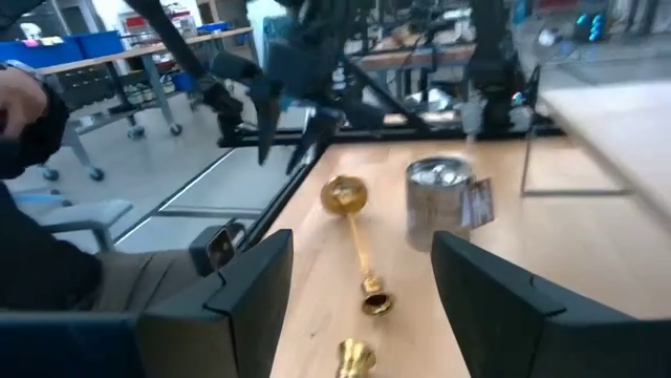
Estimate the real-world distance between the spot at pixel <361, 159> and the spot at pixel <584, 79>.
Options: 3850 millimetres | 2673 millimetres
3850 millimetres
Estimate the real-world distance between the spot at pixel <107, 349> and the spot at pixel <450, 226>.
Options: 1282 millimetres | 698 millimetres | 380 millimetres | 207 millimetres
380 millimetres
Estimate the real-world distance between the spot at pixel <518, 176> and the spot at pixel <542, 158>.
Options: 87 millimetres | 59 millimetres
87 millimetres
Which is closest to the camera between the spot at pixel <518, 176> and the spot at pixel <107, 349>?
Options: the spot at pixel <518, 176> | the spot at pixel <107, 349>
the spot at pixel <107, 349>
